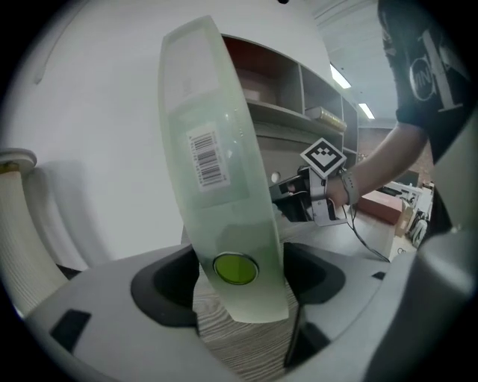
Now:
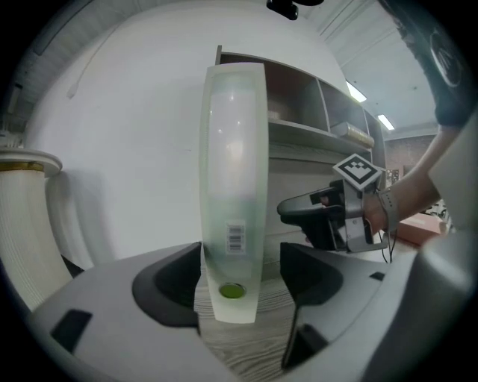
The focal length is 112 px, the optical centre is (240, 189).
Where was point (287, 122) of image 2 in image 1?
[265, 104]
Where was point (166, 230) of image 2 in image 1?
[152, 206]
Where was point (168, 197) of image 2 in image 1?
[151, 174]
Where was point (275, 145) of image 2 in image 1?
[253, 124]
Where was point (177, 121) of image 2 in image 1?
[158, 98]
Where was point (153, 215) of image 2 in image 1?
[138, 193]
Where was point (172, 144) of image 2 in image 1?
[153, 121]
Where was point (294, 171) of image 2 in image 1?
[270, 148]
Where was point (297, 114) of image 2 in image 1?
[276, 96]
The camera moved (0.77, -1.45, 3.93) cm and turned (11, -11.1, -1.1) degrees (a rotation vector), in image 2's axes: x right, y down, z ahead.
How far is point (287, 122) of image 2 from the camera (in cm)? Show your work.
In image 1: (265, 104)
Lens distortion: too large to triangulate
Depth by eye ≈ 22.8 cm
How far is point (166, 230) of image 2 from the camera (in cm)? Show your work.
In image 1: (152, 206)
Lens distortion: too large to triangulate
Depth by eye ≈ 33.0 cm
